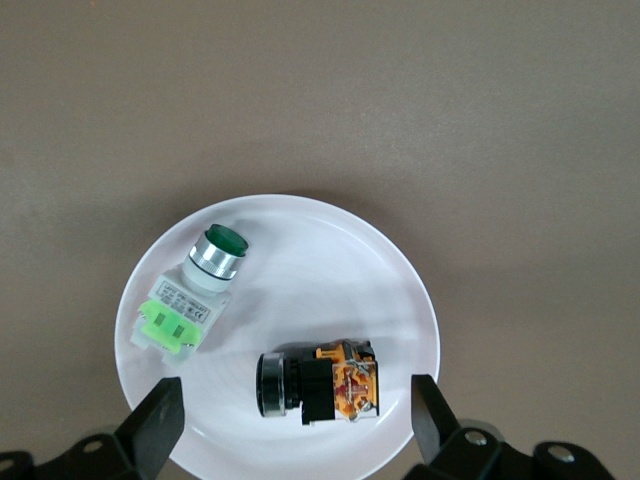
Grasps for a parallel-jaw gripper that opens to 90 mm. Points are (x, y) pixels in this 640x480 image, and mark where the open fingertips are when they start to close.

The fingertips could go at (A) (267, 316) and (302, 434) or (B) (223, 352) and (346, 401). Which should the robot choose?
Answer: A

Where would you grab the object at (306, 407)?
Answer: [[247, 361], [389, 377]]

